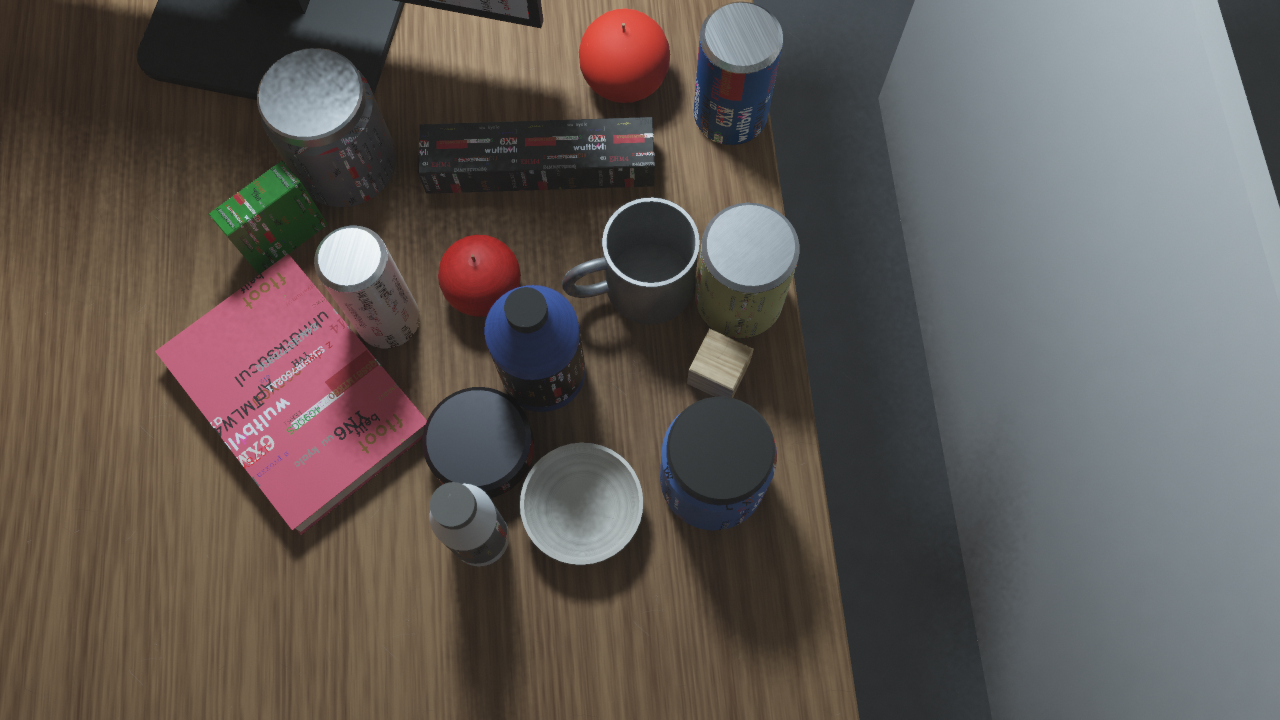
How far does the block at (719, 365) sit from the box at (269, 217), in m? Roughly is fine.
0.38

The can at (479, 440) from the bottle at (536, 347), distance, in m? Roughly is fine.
0.11

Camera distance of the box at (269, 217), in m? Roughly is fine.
0.90

